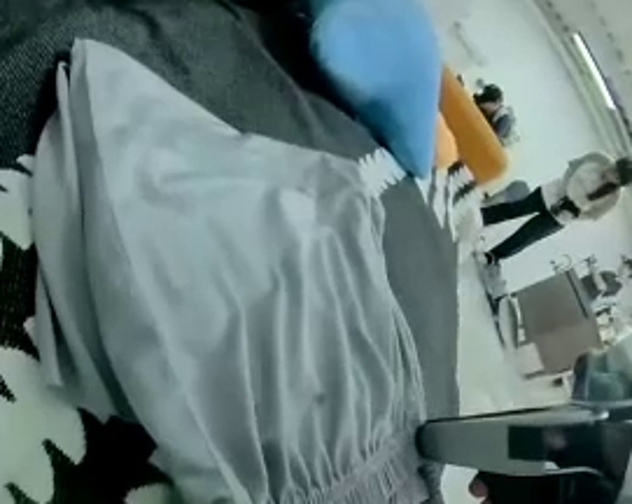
camera depth of the shorts @ column 243, row 306 ... 15 centimetres
farther item, the spot at column 318, row 71 vs the spot at column 260, row 80 ... the spot at column 318, row 71
depth to the spot at column 145, row 493 ... 9 centimetres
the spot at column 399, row 295 z-depth ... 36 centimetres
spatial distance the spot at column 145, row 493 to the shorts @ column 243, row 306 ... 9 centimetres
